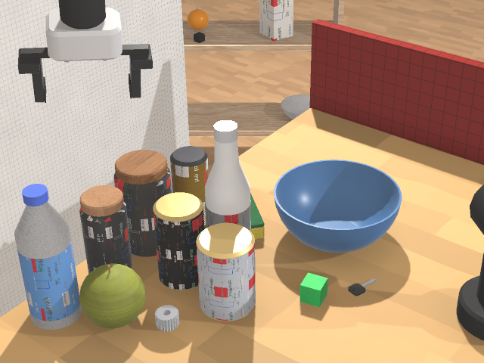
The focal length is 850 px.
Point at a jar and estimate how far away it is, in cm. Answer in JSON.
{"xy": [105, 227], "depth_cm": 109.7}
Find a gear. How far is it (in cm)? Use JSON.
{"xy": [167, 318], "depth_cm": 108.6}
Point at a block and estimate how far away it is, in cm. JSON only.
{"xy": [313, 290], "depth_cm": 111.5}
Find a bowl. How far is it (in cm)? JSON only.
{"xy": [337, 204], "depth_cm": 130.1}
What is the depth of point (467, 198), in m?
1.336
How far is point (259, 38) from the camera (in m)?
2.510
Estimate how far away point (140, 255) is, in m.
1.219
